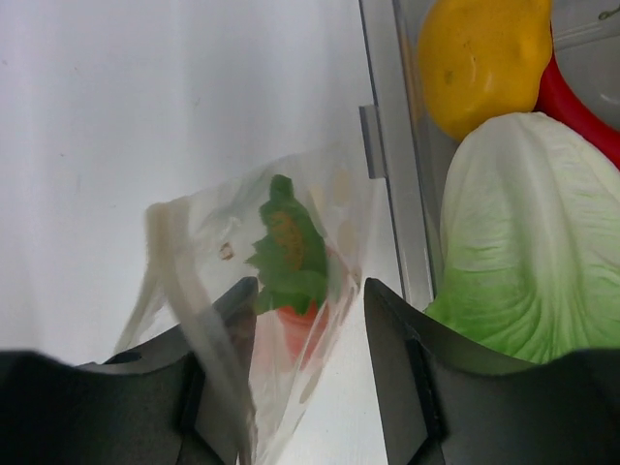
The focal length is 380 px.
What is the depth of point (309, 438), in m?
0.33
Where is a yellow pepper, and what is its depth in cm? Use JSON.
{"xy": [482, 48], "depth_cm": 17.7}
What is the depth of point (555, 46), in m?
0.22
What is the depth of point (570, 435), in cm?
3.6
